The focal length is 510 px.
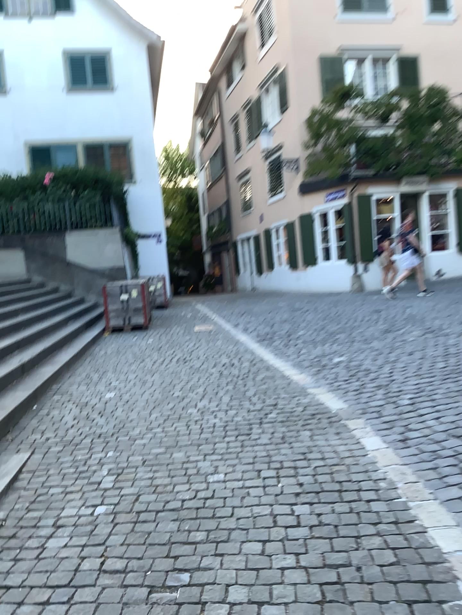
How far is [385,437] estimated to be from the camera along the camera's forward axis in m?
3.42

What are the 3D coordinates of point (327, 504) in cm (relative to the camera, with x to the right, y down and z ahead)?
(49, 103, 260)

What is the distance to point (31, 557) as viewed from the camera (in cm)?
232

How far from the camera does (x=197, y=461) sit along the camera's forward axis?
324 centimetres

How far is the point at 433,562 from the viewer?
2074mm

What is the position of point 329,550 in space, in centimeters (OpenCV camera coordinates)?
(43, 108, 222)

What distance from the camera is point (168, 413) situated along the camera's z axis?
4.26 metres

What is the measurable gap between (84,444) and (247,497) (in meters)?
1.47

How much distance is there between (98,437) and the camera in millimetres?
3795

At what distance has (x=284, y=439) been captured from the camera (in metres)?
3.52

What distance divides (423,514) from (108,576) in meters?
1.47

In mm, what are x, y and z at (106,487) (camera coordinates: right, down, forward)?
(-712, 1075, 2953)

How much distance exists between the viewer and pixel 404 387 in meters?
4.40

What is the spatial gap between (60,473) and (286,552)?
1.63 meters

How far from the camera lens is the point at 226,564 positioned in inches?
85.5

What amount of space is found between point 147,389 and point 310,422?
1817 millimetres
